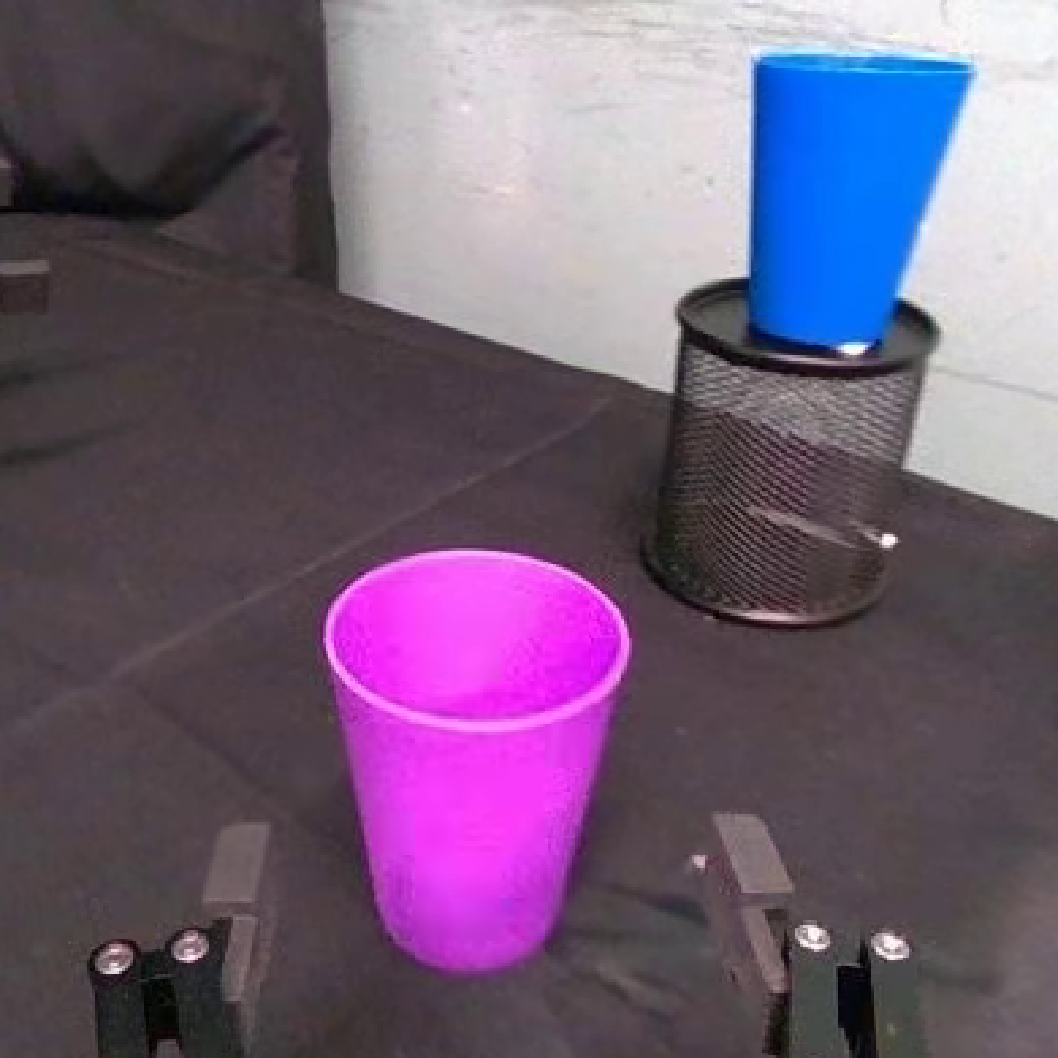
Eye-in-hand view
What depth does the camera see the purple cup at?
19.6 cm
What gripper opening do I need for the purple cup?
5.4 cm
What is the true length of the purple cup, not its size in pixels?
9.4 cm
